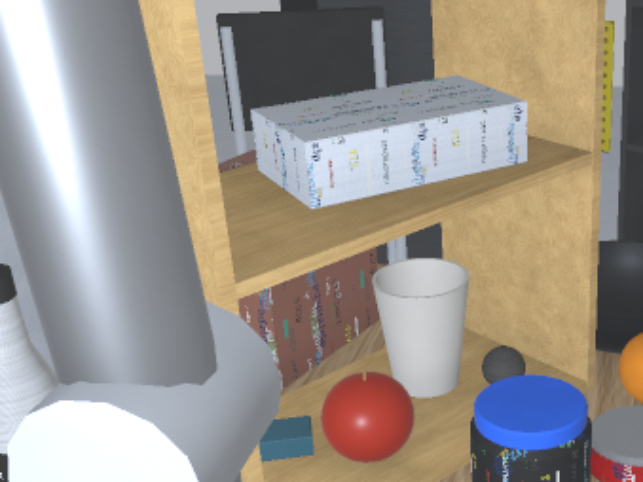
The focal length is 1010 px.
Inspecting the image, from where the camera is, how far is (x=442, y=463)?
810 mm

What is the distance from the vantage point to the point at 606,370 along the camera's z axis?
3.071 ft

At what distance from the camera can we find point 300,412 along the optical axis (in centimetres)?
90.7

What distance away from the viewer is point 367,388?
80.1 centimetres

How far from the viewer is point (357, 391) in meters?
0.799

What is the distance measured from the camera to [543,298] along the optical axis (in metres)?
0.918

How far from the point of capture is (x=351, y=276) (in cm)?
102.6

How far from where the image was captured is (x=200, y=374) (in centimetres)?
53.0
